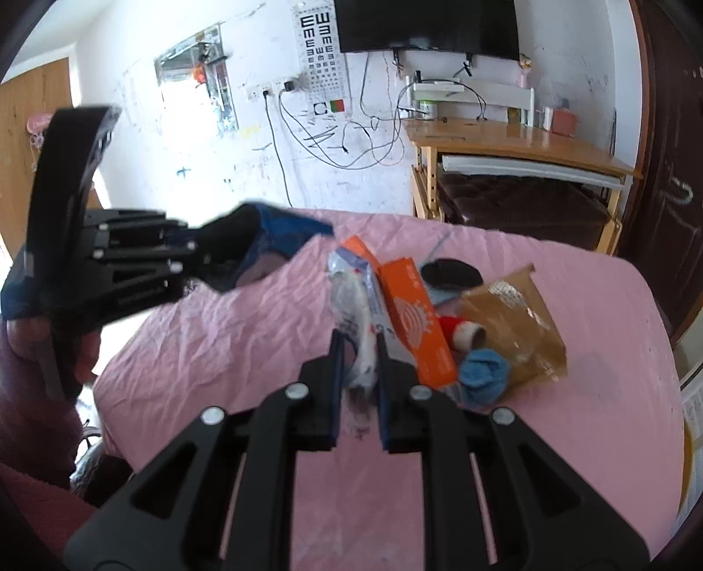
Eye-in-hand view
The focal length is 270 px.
[INFO] the spot at pixel (298, 347) camera depth: 20.5 cm
[INFO] the spot at pixel (297, 420) → the spot at pixel (523, 383) length: 14.4 cm
[INFO] distance camera to the spot at pixel (440, 209): 98.2 cm
[INFO] the spot at pixel (523, 383) camera distance: 13.8 cm
[INFO] depth at the spot at pixel (256, 114): 133.6 cm
[INFO] farther of the spot at pixel (395, 78) and the spot at pixel (297, 420): The spot at pixel (395, 78)
